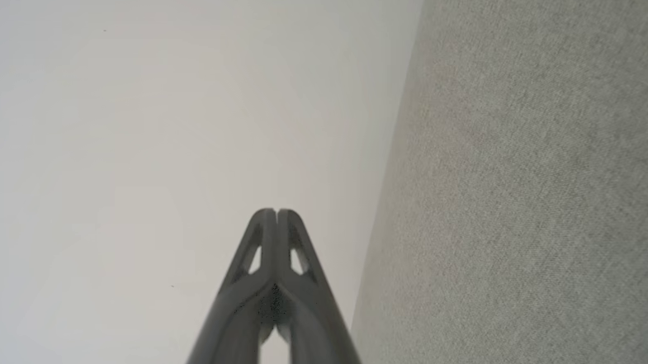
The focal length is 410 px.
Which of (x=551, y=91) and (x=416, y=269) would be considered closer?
(x=551, y=91)

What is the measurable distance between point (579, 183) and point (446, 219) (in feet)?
0.381

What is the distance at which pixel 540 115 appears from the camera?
0.190 meters

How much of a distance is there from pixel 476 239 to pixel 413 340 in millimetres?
142

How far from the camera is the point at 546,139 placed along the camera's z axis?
187mm

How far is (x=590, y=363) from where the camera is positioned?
0.557 feet

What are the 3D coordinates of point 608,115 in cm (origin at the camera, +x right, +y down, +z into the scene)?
(10.1, -2.4, 15.6)

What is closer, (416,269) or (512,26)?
(512,26)

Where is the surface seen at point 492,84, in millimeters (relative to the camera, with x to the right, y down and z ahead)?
(89, -52, 226)

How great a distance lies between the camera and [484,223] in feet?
0.777

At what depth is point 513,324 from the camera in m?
0.215

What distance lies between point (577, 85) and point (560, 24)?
29 millimetres

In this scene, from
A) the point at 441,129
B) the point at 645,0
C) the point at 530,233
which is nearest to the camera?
the point at 645,0

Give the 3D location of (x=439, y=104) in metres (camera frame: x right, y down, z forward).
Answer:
(0.080, -0.054, 0.294)

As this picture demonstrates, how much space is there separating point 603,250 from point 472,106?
0.111m

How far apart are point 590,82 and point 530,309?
103mm

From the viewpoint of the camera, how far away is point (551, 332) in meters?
0.189

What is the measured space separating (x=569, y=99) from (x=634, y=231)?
0.055 metres

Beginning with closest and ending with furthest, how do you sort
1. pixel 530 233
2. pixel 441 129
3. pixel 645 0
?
1. pixel 645 0
2. pixel 530 233
3. pixel 441 129

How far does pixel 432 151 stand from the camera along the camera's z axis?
1.000 feet

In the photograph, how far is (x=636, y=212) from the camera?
5.82 inches

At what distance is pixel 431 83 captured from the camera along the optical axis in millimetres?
312

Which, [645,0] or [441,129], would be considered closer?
[645,0]
